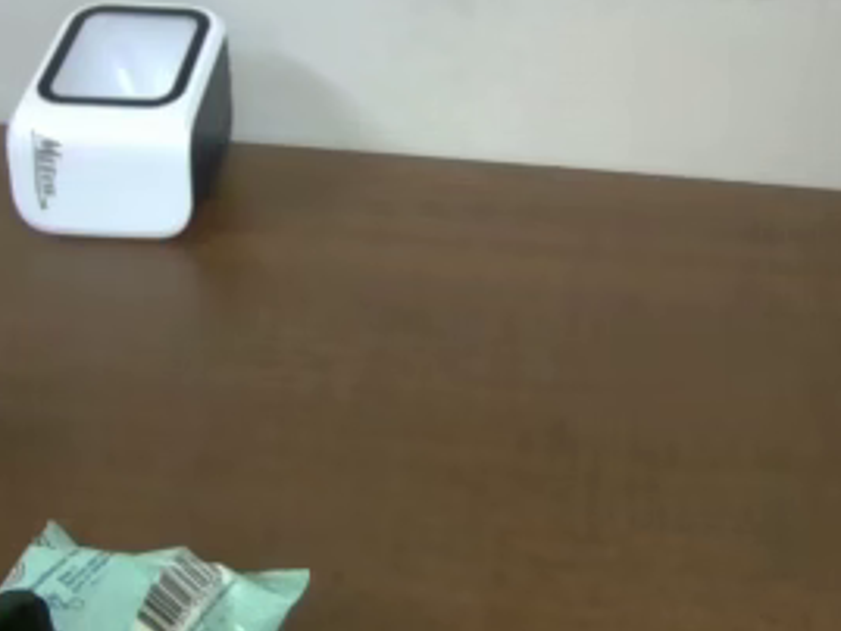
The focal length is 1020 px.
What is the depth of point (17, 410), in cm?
39.4
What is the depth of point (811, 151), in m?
0.626
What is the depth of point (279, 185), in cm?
59.3
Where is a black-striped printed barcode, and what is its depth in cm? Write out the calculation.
Pixel: (189, 582)
Endpoints: (148, 628), (206, 563)
Apparent size = sqrt((206 - 148)^2 + (628 - 563)^2) = 87 px
Actual size ≈ 2.2 cm
Depth = focal length * actual size / apparent size = 1020 * 2.2 / 87 = 25.8 cm
